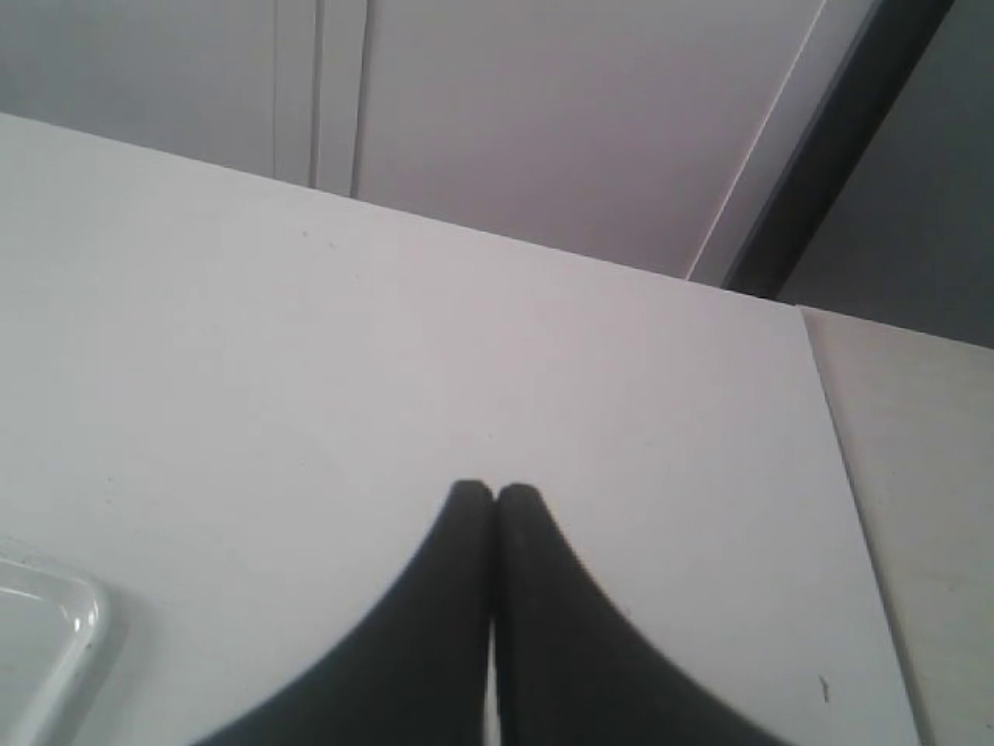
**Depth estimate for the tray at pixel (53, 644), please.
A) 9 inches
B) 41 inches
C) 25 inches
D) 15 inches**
D

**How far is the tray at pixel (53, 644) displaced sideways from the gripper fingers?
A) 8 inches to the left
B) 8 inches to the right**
A

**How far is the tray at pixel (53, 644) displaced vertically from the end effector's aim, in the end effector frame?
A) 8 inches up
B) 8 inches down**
B

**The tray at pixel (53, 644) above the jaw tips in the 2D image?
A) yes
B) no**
B

